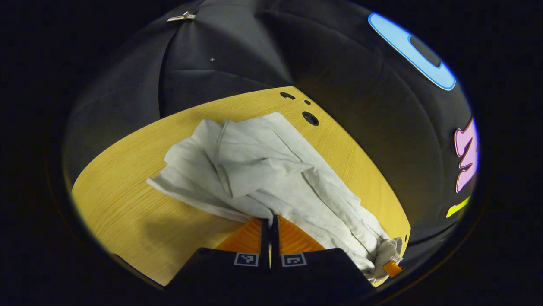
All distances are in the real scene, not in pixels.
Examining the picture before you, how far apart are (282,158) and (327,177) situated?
0.094m

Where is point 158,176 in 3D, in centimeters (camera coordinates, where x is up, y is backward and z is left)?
(-3.0, -12.0, 13.2)

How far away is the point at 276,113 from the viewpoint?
29.6 centimetres

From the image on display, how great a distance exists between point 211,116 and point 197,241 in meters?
0.215

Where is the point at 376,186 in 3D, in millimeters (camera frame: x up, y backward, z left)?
(-116, -323, -324)

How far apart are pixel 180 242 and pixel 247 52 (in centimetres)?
54.6

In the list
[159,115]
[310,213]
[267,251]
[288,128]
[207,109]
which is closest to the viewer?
[267,251]

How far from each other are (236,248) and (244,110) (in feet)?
0.847

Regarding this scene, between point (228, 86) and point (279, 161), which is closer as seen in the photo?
point (279, 161)

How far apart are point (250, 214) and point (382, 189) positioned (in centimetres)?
44.9

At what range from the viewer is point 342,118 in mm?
406

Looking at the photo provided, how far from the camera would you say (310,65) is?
1.088ft

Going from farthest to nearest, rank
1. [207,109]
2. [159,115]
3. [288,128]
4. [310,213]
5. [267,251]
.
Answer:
[159,115] → [288,128] → [207,109] → [310,213] → [267,251]

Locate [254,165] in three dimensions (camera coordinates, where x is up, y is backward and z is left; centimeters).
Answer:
(-1.8, -16.9, 2.2)

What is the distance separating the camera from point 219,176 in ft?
0.482

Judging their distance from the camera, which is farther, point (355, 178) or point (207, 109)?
point (355, 178)

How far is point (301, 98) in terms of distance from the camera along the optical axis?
429 mm

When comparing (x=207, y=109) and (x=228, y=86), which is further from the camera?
(x=228, y=86)

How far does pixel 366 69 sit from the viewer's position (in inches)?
8.73

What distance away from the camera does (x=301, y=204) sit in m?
0.173

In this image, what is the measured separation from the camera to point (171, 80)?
0.317m

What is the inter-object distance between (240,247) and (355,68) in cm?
43.9

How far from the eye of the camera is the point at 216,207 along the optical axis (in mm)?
129
